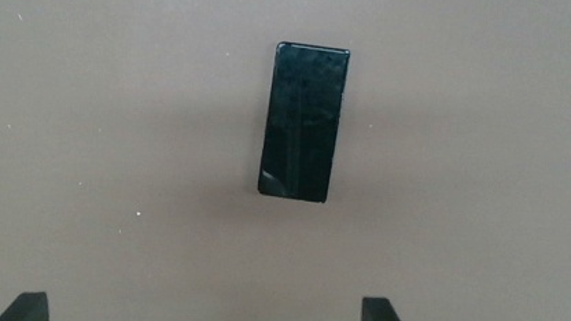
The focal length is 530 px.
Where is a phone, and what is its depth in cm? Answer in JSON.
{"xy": [305, 122], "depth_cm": 53.3}
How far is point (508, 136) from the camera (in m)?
0.535
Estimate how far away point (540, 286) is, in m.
0.564
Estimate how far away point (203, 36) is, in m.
0.529
